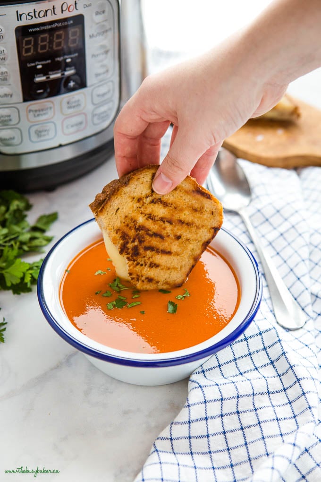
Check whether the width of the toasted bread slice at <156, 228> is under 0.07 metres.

no

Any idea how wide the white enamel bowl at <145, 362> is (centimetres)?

around 13.4 centimetres

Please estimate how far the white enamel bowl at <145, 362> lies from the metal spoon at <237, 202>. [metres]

around 0.231 metres

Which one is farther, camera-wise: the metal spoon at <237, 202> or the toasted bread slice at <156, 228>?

the metal spoon

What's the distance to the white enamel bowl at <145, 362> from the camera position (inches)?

around 17.9 inches

